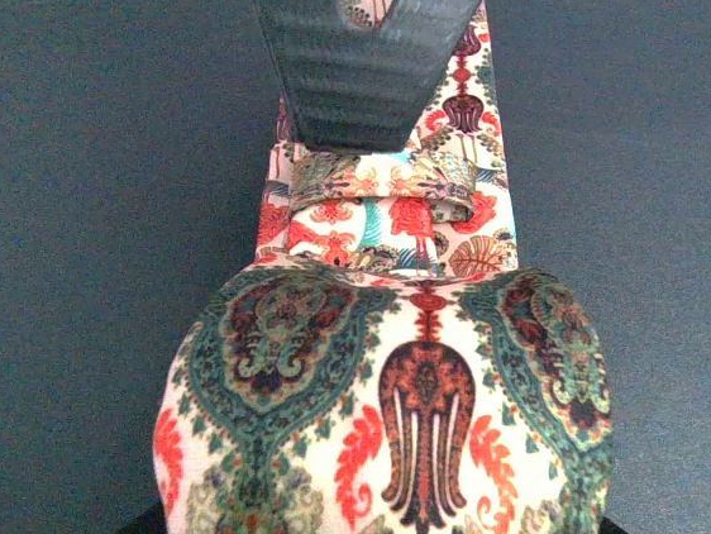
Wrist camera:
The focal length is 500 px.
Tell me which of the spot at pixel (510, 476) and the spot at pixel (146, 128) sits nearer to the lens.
the spot at pixel (510, 476)
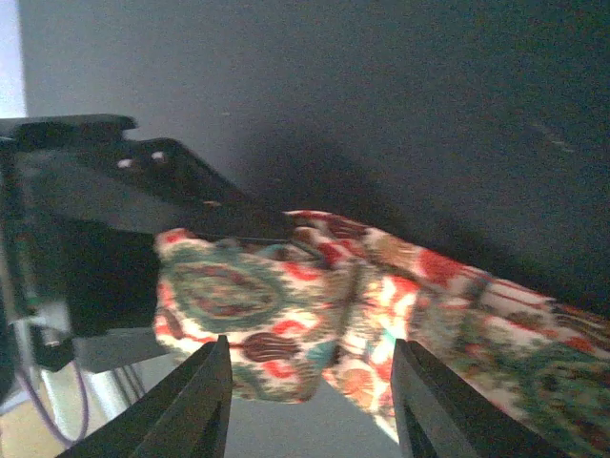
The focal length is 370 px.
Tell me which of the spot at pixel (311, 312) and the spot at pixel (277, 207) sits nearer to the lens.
the spot at pixel (311, 312)
